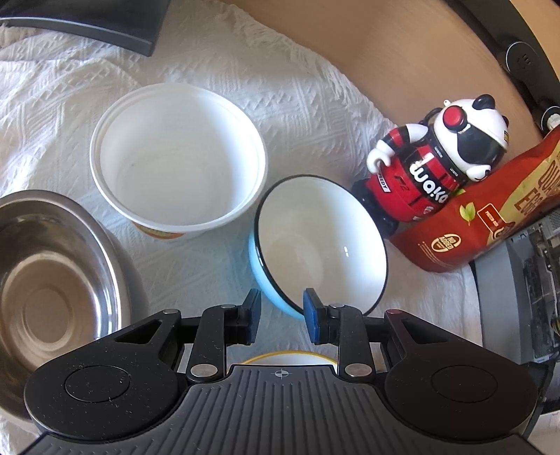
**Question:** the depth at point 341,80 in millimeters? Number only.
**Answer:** 305

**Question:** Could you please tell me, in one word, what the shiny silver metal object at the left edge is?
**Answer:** Bowl

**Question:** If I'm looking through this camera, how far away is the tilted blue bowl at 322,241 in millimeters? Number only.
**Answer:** 275

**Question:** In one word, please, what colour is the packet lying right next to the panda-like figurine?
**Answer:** Red

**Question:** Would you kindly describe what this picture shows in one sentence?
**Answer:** A black two-fingered gripper is held over several empty bowls on a white cloth, with a red, black and white figurine and a red packet off to the right.

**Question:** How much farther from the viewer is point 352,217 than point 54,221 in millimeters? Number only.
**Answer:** 126

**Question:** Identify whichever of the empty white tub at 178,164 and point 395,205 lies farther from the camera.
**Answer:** point 395,205

